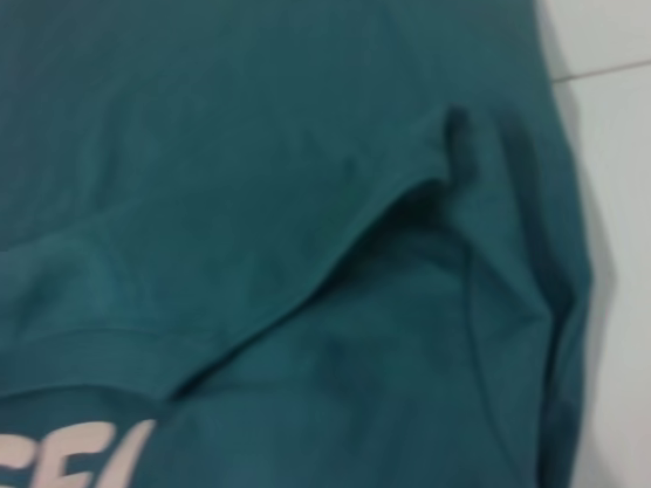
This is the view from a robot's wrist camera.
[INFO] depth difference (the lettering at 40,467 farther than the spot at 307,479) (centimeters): 4.2
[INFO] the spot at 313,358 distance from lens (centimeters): 27.0
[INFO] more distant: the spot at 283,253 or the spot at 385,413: spot at 283,253
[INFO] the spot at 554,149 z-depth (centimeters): 28.8
